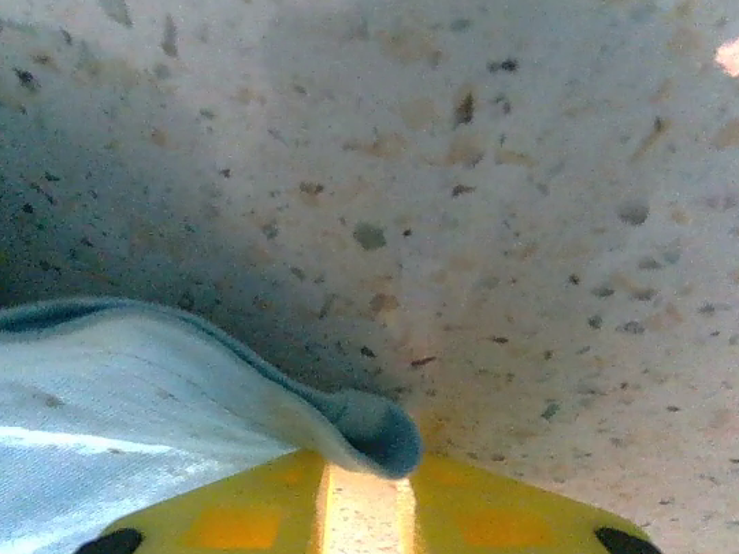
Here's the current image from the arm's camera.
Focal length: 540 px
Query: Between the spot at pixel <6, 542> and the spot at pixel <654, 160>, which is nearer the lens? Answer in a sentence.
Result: The closer one is the spot at pixel <654, 160>.
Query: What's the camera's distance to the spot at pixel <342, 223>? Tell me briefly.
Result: Roughly 0.061 m from the viewpoint.
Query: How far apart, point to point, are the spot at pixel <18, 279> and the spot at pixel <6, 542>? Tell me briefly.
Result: 0.067 m or so.
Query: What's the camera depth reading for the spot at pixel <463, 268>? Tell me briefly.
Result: Estimated at 0.063 m.
